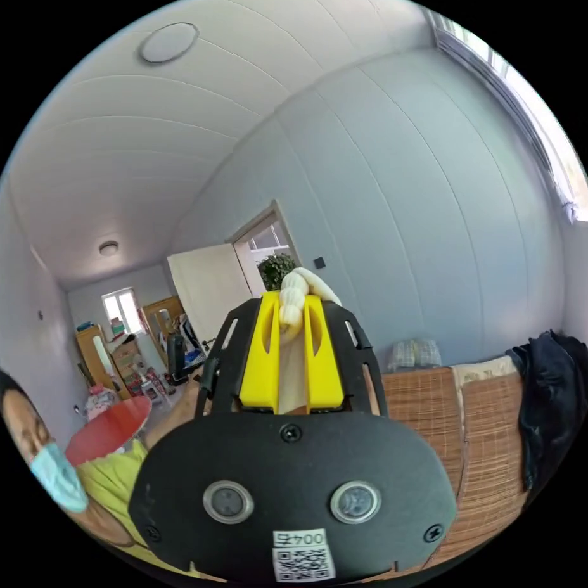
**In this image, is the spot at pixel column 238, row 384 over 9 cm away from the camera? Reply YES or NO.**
NO

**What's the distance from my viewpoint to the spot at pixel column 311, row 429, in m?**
Approximately 0.044 m

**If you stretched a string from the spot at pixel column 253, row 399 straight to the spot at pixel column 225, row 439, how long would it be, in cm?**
Approximately 2.0 cm

